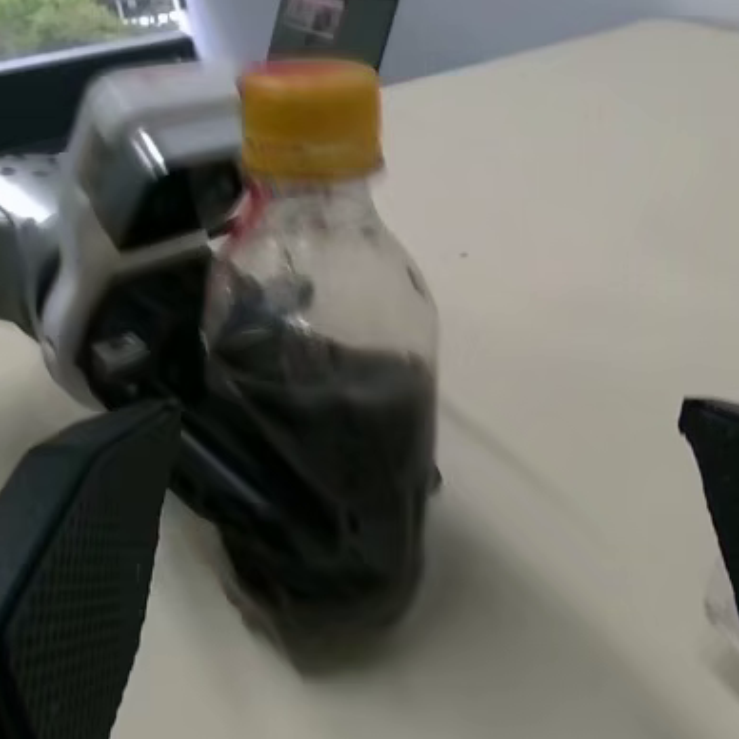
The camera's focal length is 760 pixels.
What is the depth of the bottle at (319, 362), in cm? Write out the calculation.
Actual size ≈ 5.4 cm
Edges: (208, 362), (437, 362)
Size in pixels = 437 - 208 = 229 px
Distance from the camera = focal length × actual size / size in pixels = 760 × 5.4 / 229 = 17.9 cm
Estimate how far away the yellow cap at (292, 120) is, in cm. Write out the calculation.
Actual size ≈ 2.8 cm
Edges: (242, 122), (379, 118)
Size in pixels = √((379 - 242)² + (122 - 118)²) = 137 px
Distance from the camera = focal length × actual size / size in pixels = 760 × 2.8 / 137 = 15.5 cm
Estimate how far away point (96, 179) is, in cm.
18.9
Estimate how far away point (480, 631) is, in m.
0.22
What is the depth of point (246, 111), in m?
0.15
